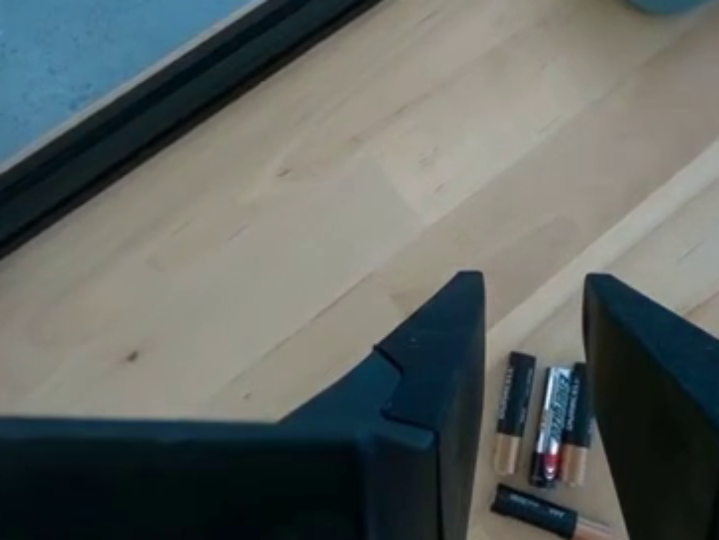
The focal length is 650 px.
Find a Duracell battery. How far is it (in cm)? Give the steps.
Location: (519, 376)
Endpoints: (501, 473), (523, 354)
Span in the image = √((523 − 501)² + (473 − 354)²) = 121 px
Real span ≈ 4.3 cm
Distance = focal length × real span ÷ span in the image = 650 × 4.3 ÷ 121 = 23.1 cm
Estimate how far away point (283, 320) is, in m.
0.251
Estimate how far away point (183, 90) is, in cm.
26.7
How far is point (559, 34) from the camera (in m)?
0.291
